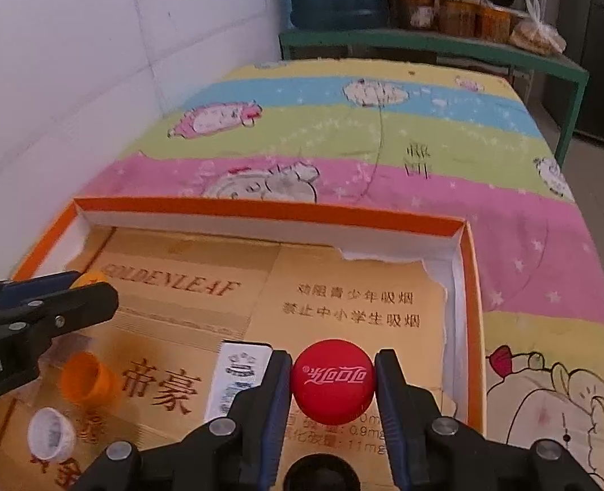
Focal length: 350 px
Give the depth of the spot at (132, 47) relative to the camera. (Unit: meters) 0.373 meters
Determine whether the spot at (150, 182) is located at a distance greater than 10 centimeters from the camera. yes
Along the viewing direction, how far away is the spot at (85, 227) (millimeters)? 263 millimeters
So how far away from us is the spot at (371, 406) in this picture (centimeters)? 14.2 centimeters
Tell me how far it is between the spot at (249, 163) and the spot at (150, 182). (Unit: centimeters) 10.0 centimeters
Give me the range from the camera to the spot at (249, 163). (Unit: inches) 12.2 inches
